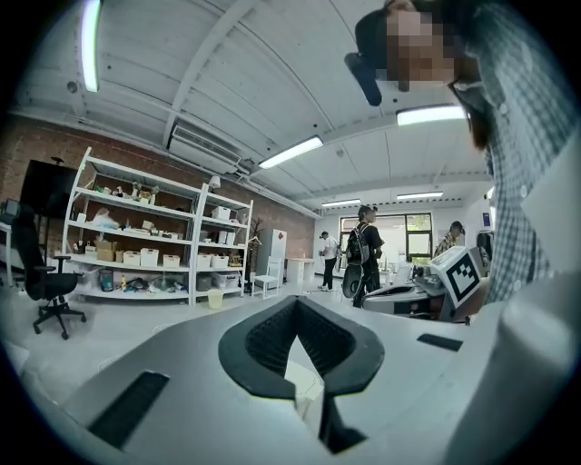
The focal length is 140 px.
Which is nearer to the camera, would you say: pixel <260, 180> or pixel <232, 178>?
pixel <232, 178>
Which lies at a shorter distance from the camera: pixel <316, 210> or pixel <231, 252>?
pixel <231, 252>
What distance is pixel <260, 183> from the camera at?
roughly 12.7 ft
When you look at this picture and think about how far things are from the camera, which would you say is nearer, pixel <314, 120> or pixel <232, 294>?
pixel <314, 120>
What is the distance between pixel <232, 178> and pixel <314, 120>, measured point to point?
roughly 7.1 ft
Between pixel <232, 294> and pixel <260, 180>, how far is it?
roughly 9.7 ft
